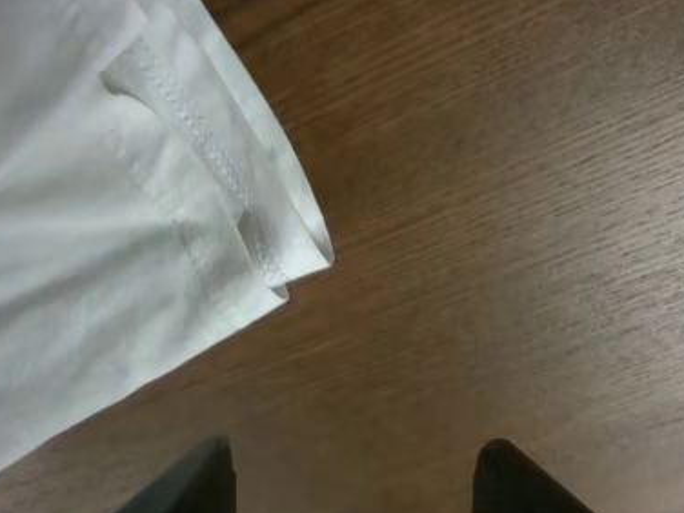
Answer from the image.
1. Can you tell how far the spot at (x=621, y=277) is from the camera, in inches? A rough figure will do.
That's 8 inches.
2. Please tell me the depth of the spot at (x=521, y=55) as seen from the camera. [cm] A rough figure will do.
I'd say 18 centimetres.
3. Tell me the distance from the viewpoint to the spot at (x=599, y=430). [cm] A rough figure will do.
Roughly 23 centimetres from the viewpoint.
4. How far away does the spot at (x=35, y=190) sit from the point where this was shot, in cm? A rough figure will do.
Around 19 centimetres.
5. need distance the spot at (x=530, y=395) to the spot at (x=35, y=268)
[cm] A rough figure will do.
They're about 19 centimetres apart.
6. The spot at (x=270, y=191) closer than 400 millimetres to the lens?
Yes
